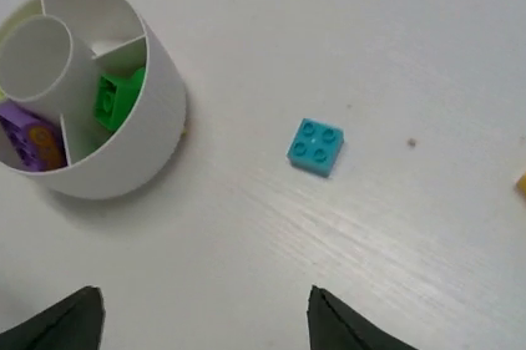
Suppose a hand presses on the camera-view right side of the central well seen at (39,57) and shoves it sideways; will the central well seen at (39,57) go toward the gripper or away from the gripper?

away from the gripper

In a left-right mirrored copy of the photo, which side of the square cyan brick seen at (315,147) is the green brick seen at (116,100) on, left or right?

right

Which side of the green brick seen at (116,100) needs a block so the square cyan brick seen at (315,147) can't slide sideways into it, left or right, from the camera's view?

right

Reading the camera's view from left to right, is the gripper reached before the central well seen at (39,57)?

no

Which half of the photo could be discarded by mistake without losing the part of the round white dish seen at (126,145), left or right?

right

